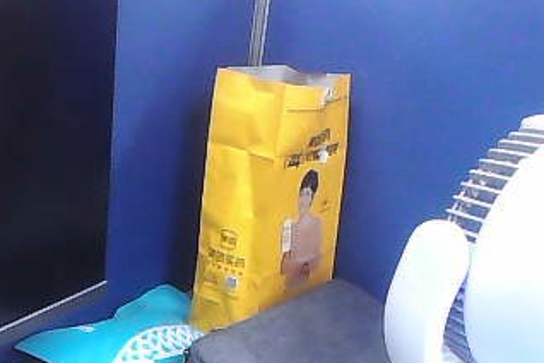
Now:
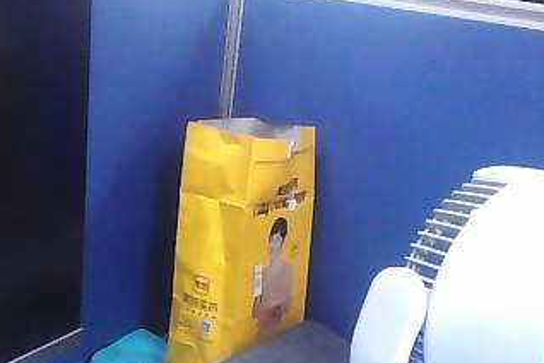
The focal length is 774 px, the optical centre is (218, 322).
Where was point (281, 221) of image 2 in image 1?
[312, 174]
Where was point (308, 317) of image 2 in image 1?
[337, 275]
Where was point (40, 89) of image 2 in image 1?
[65, 27]
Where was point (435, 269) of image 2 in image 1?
[479, 222]
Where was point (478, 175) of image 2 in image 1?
[526, 123]
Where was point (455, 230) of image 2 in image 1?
[502, 181]
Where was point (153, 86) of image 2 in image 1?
[181, 30]
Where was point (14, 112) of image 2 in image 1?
[38, 50]
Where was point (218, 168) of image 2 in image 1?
[247, 117]
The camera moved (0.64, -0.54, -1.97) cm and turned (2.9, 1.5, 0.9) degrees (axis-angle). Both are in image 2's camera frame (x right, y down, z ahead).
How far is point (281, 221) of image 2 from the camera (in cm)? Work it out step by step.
Same point in image 1: (312, 174)
Lens distortion: small
Without the rotation = (312, 174) rotated by (-2.9, -1.5, -0.9) degrees = (289, 213)
Parallax in x = 289 − 281 = 8 px, too small to triangulate
Depth ≈ 83.5 cm
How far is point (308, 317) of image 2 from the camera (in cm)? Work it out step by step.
Same point in image 1: (337, 275)
Lens distortion: small
Without the rotation = (337, 275) rotated by (-2.9, -1.5, -0.9) degrees = (316, 313)
Parallax in x = 316 − 308 = 8 px, too small to triangulate
Depth ≈ 93.9 cm
